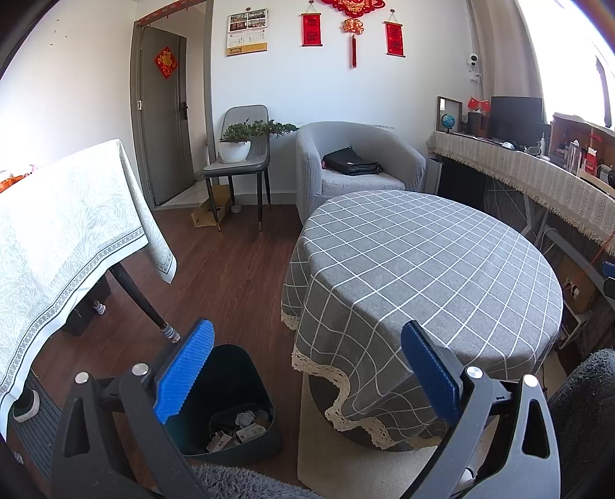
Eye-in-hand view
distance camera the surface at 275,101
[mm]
around 1477 millimeters
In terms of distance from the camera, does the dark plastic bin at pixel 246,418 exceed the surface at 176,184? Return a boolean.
false
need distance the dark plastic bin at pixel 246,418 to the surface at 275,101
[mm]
around 1853 millimeters
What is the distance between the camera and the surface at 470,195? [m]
around 1.467 meters
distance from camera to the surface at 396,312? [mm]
around 217 millimeters
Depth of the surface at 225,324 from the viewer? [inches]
around 33.8 inches
